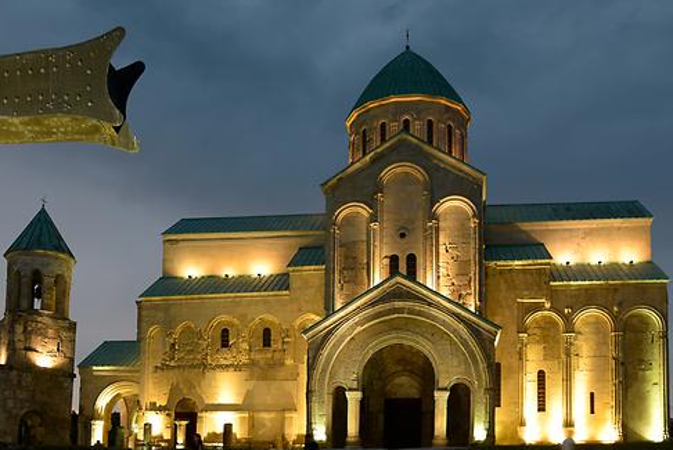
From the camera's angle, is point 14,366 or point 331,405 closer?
point 331,405

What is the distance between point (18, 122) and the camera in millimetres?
7146

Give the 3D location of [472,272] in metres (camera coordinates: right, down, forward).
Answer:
(6.08, 2.14, 43.17)

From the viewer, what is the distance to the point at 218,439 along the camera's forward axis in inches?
1747

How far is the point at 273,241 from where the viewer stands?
50519 mm

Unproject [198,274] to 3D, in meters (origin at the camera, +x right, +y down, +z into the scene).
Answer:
(-7.44, 2.69, 50.65)

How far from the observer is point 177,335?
4702 centimetres

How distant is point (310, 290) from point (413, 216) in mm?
6378

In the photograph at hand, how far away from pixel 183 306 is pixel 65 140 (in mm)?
40566

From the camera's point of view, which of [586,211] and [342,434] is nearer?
[342,434]

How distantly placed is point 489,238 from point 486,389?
1216 cm

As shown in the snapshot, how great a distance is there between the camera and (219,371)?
4599 centimetres

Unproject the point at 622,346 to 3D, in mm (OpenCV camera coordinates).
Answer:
(12850, 5532, 43871)

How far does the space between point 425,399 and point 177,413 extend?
13025mm

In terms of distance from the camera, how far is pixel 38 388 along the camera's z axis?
47553 millimetres

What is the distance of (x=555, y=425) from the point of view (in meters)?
42.6

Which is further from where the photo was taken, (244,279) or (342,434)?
(244,279)

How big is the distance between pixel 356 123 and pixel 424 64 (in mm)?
4746

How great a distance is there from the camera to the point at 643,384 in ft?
145

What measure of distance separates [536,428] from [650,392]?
5.67 metres

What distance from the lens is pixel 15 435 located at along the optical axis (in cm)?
4631
